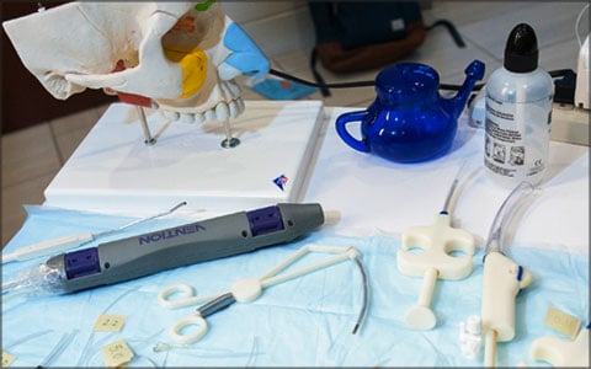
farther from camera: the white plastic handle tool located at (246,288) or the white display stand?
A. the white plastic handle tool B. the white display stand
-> B
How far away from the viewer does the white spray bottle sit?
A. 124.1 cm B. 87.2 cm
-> B
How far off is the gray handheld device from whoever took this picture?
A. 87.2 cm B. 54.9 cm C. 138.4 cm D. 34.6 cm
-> A
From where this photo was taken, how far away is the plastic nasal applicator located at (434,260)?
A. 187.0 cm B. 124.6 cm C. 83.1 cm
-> C
